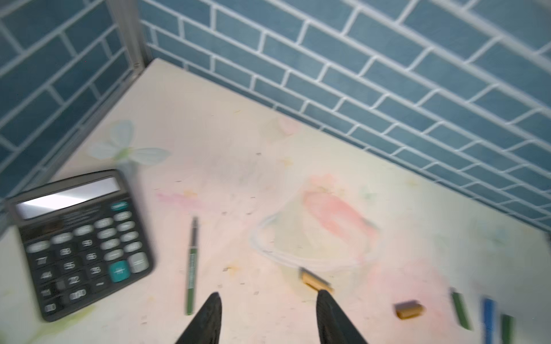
Nudging the calculator sideways with fingers on its right side in the camera's view: away from the gripper or toward the gripper? Format: JSON Answer: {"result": "away from the gripper"}
To set a sponge in the same half of the image as the calculator, should the robot put it in the right or left half? Format: JSON Answer: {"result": "left"}
